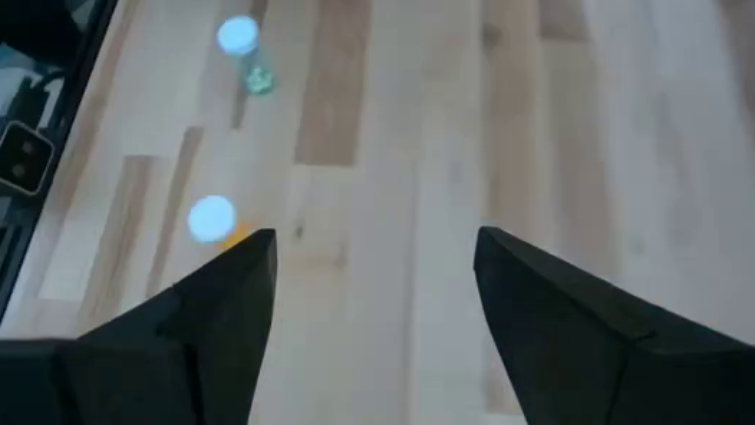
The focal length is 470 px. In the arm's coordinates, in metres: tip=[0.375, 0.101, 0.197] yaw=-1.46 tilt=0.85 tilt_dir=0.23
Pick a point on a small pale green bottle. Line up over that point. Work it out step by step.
Small pale green bottle: at (237, 35)
Spot straight below the gripper: (396, 348)
Error right in the picture: about -0.093 m
Error up in the picture: about 0.189 m
Picture right, in the arm's axes = (cos(yaw), sin(yaw)) = (cos(-1.46), sin(-1.46)) = (0.111, -0.994)
Picture up, in the arm's axes = (-sin(yaw), cos(yaw)) = (0.994, 0.111)
Move = error right * picture right + error up * picture up = -0.093 * (0.111, -0.994) + 0.189 * (0.994, 0.111) = (0.178, 0.113) m
Target = tip + move = (0.375, 0.101) + (0.178, 0.113) = (0.553, 0.214) m
Length of the move = sqrt(0.178^2 + 0.113^2) = 0.211 m
Lined up already (within 0.02 m)? 0.211 >= 0.02, so no
